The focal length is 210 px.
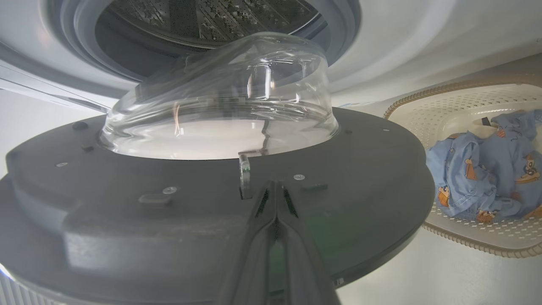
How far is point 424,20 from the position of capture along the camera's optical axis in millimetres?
180

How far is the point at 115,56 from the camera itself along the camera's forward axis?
0.765ft

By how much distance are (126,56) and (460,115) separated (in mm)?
528

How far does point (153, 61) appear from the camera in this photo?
11.12 inches

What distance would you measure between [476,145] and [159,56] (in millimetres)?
502

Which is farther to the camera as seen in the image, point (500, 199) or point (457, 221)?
point (457, 221)

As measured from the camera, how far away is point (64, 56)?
8.31 inches

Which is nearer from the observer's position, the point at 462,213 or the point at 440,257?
the point at 462,213

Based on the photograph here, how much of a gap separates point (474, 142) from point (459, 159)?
0.036 m

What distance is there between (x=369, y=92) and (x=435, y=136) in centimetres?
15.6

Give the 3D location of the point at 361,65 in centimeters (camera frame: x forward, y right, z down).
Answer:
(29.7, 13.2, -12.6)

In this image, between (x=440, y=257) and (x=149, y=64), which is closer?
(x=149, y=64)

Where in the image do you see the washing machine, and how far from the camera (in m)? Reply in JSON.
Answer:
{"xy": [402, 38], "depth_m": 0.215}

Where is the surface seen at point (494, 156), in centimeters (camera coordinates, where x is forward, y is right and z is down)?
(30.4, 34.3, 0.5)

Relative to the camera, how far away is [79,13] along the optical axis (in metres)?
0.147

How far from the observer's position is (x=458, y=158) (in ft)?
1.091

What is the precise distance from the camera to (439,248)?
0.444 meters

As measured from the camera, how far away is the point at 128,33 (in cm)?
25.5
